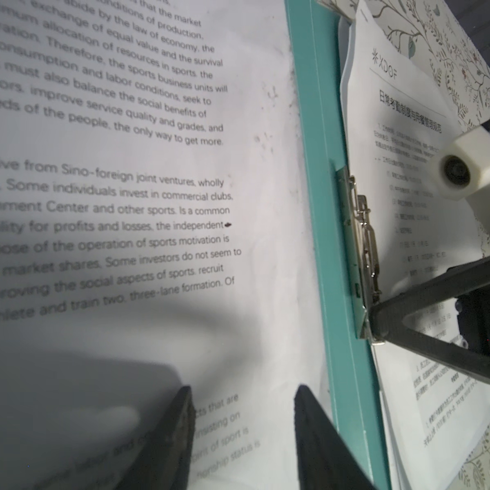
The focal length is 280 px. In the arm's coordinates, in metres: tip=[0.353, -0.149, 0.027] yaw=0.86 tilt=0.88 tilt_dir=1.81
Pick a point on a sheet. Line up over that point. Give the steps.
Sheet: pixel (83, 259)
Spot straight below the gripper: (215, 392)
Error right in the picture ~ -0.050 m
Error up in the picture ~ 0.044 m
Picture right, in the arm's axes = (cos(yaw), sin(yaw)) = (cos(0.86), sin(0.86)) = (0.652, 0.758)
Picture up, in the arm's axes = (-sin(yaw), cos(yaw)) = (-0.758, 0.652)
Move = error right * picture right + error up * picture up = -0.050 * (0.652, 0.758) + 0.044 * (-0.758, 0.652) = (-0.066, -0.009) m
Target = tip + move = (0.353, -0.149) + (-0.066, -0.009) = (0.287, -0.158) m
Length of the move = sqrt((-0.066)**2 + (-0.009)**2) = 0.067 m
Already lined up (within 0.02 m)? 0.067 >= 0.02, so no
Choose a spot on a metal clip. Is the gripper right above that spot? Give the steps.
Metal clip: pixel (360, 235)
Spot straight below the gripper: (215, 392)
Error right in the picture ~ 0.090 m
Error up in the picture ~ 0.069 m
Picture right, in the arm's axes = (cos(yaw), sin(yaw)) = (cos(0.86), sin(0.86)) = (0.652, 0.758)
Picture up, in the arm's axes = (-sin(yaw), cos(yaw)) = (-0.758, 0.652)
Move = error right * picture right + error up * picture up = 0.090 * (0.652, 0.758) + 0.069 * (-0.758, 0.652) = (0.006, 0.113) m
Target = tip + move = (0.353, -0.149) + (0.006, 0.113) = (0.359, -0.036) m
Length of the move = sqrt(0.006**2 + 0.113**2) = 0.113 m
Lined up (within 0.02 m)? 0.113 >= 0.02, so no
